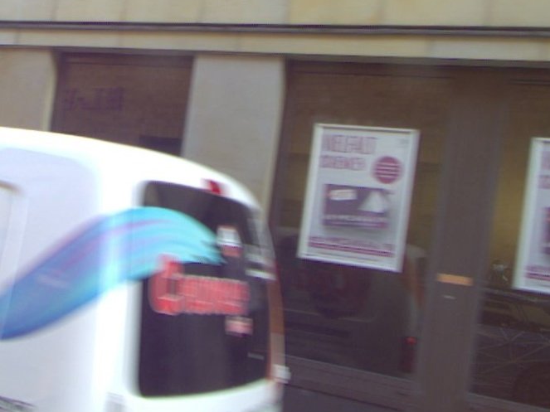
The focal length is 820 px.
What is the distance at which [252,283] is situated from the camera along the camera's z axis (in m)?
2.63

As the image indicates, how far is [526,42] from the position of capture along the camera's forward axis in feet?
17.0

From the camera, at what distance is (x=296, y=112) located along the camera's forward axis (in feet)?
18.7

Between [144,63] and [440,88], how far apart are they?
2024 millimetres

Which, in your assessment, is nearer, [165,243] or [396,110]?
[165,243]

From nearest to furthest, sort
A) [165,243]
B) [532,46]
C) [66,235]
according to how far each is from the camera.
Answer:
[66,235], [165,243], [532,46]

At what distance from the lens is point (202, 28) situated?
575cm

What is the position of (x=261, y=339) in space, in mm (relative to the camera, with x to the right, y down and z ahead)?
(-53, 430, 2790)

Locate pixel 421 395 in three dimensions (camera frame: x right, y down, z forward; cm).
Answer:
(85, 112, 533)

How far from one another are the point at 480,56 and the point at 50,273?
12.4 feet

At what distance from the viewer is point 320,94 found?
5.63 meters

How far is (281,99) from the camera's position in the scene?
560 cm

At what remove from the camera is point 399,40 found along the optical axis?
537 centimetres

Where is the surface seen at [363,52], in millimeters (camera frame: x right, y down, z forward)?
(523, -928, 5437)

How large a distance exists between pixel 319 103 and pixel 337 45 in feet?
1.29

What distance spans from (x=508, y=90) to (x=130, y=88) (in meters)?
2.48

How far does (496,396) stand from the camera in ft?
17.1

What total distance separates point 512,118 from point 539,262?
0.85m

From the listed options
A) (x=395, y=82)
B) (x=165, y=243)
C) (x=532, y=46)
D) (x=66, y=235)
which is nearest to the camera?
(x=66, y=235)

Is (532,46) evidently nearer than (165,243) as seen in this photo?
No

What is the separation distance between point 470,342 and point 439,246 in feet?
1.90

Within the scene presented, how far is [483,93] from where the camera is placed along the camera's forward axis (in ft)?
17.7

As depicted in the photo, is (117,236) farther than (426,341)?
No
